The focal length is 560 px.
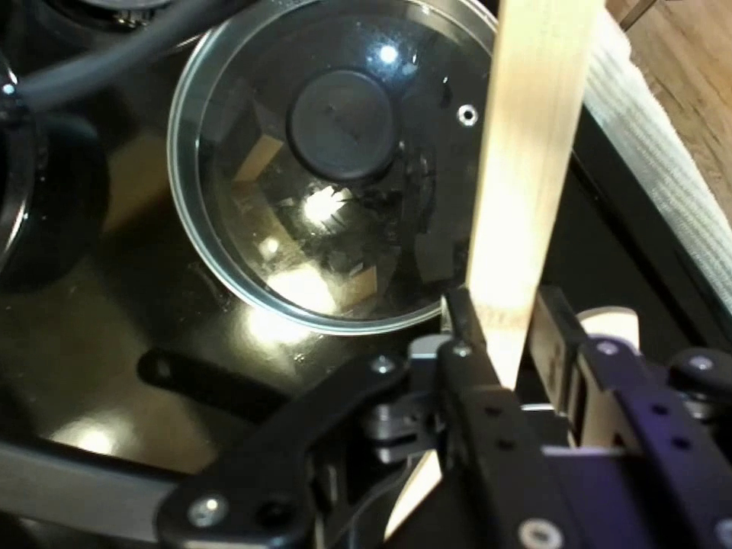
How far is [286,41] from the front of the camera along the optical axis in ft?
1.04

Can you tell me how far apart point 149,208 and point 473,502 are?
1.054 ft

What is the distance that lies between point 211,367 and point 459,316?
0.24m

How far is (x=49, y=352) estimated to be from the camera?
36.2 centimetres

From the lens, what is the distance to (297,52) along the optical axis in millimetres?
312

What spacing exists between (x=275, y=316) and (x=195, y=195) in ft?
0.27

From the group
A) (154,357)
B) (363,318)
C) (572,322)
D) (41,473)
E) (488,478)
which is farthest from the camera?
(154,357)

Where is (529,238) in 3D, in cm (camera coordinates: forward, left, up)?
(15.9, -4.7, 1.0)

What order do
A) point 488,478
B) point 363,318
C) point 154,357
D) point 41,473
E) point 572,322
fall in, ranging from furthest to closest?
point 154,357, point 363,318, point 41,473, point 572,322, point 488,478

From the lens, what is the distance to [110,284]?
35.8 cm

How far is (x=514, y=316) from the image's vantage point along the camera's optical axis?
0.17 m

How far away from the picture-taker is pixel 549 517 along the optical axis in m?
0.07

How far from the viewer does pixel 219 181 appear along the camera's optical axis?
32.3 cm

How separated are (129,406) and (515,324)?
273 mm

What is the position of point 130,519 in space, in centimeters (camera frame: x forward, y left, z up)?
(24.8, 10.1, -10.5)

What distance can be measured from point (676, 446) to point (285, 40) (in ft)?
0.96

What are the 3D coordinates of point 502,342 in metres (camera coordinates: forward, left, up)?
(0.182, -0.045, -0.023)

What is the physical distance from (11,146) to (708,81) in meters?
1.30

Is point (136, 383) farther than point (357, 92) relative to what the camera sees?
Yes

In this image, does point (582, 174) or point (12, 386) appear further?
point (12, 386)

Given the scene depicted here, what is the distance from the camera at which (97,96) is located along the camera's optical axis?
0.36 metres

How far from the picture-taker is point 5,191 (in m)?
0.35
